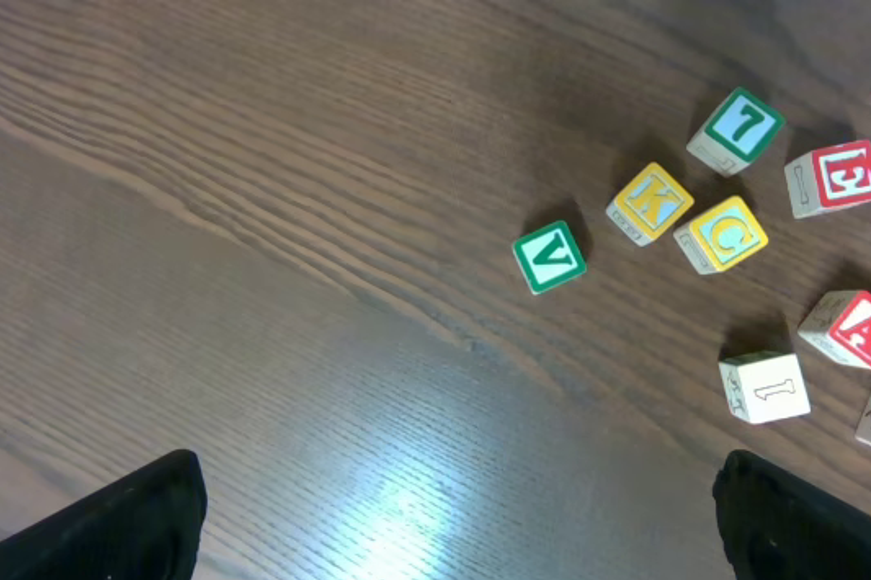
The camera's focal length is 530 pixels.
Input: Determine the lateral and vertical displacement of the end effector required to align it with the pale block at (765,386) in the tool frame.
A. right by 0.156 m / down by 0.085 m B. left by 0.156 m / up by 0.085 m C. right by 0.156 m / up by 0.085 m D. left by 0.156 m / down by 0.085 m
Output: A
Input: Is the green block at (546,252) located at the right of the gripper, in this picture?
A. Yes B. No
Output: A
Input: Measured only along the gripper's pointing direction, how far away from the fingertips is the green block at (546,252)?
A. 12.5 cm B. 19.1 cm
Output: B
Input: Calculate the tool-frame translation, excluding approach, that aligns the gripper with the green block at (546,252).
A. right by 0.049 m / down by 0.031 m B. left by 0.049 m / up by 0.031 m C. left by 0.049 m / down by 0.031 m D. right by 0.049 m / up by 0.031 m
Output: A
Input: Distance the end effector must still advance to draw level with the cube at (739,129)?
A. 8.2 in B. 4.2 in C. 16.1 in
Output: A
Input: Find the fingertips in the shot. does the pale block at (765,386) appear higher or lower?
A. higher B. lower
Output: A
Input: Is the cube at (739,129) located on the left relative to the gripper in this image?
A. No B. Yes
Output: A
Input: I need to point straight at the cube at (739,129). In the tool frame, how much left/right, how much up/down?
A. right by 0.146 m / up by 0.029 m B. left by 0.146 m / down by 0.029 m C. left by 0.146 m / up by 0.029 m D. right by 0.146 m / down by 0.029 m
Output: A
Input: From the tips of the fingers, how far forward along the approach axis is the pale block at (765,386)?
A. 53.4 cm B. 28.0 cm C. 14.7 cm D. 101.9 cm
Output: C
